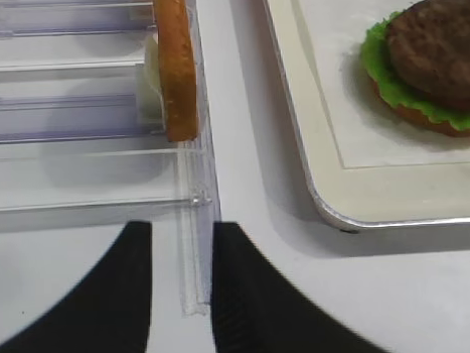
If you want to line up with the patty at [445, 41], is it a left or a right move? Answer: right
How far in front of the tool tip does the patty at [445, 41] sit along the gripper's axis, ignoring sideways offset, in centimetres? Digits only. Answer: 21.7
